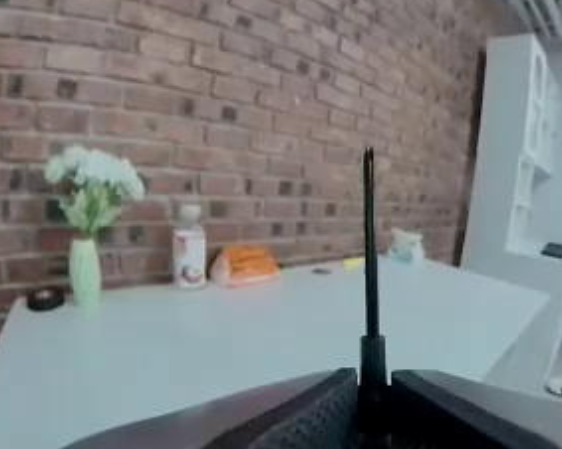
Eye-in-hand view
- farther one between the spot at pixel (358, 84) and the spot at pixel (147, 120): the spot at pixel (358, 84)
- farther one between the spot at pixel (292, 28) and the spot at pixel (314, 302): the spot at pixel (292, 28)
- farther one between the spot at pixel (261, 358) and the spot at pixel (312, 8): the spot at pixel (312, 8)
